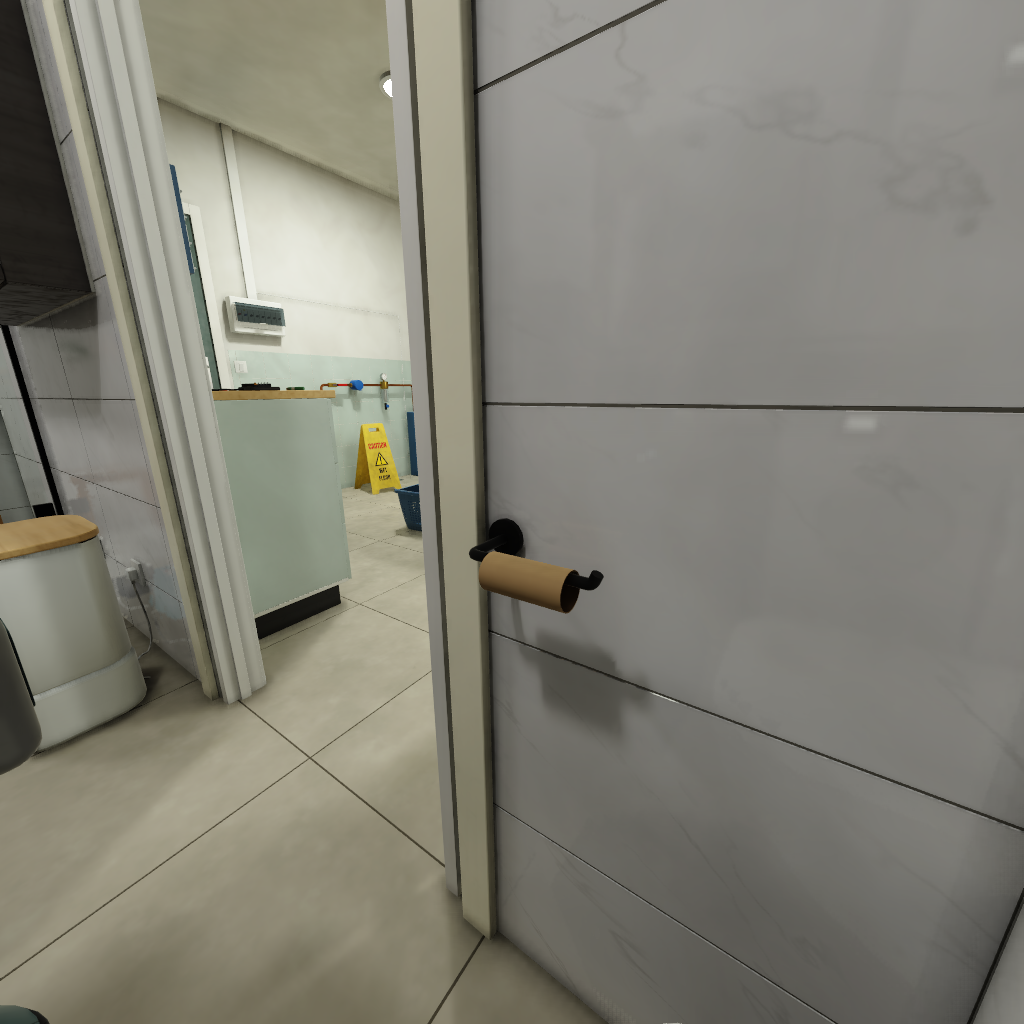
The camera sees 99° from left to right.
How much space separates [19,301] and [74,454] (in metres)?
0.63

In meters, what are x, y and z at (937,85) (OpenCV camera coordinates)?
(0.258, -0.259, 0.265)

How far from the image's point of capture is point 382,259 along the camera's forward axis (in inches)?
164.12

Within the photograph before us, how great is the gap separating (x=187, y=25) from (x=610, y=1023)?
3.94 meters

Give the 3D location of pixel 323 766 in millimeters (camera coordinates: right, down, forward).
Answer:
(-467, 631, 1083)

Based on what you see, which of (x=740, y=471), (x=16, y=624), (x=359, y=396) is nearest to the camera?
(x=740, y=471)

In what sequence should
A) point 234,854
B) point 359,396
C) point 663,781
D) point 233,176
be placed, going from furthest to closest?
1. point 359,396
2. point 233,176
3. point 234,854
4. point 663,781

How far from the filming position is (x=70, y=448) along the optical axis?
168.2 cm

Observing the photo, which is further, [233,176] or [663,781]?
[233,176]

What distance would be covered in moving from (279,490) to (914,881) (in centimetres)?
177.7

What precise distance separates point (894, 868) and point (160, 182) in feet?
5.50

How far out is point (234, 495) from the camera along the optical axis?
4.905 feet

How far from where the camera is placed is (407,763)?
109.0 centimetres

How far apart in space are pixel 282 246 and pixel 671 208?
159.53 inches

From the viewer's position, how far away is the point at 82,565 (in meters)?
1.14

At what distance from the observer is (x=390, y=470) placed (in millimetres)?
4036

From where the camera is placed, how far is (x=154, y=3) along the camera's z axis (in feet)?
6.75

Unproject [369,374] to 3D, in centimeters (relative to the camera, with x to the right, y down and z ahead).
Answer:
(-138.0, -133.1, 423.4)

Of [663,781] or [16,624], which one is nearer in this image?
[663,781]

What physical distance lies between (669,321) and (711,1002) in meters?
0.77

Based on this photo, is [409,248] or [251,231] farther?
[251,231]

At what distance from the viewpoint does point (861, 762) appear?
0.37m

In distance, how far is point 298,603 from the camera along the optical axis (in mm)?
1748
